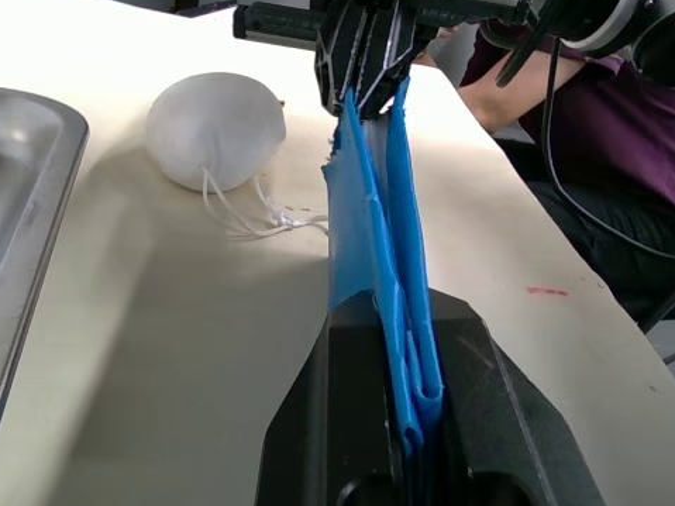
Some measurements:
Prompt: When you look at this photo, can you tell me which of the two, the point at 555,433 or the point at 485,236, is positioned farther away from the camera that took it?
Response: point at 485,236

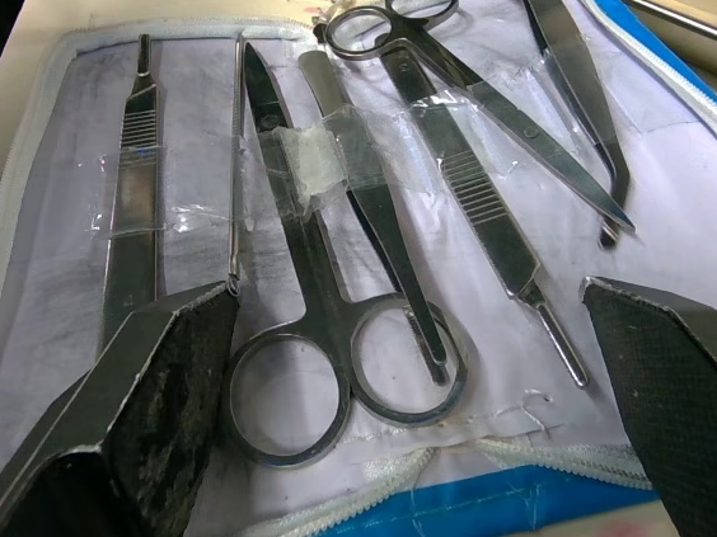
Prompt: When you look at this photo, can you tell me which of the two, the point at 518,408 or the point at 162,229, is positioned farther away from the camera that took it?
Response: point at 162,229

